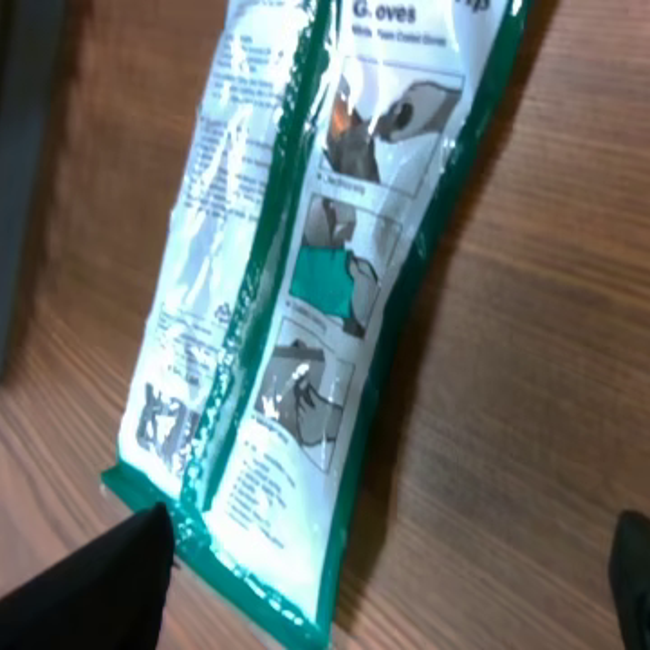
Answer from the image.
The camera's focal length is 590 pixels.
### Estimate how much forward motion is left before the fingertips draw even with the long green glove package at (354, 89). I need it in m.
The long green glove package at (354, 89): 0.138 meters.

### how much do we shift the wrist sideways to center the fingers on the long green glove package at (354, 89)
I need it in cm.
Should be 1.3 centimeters left.

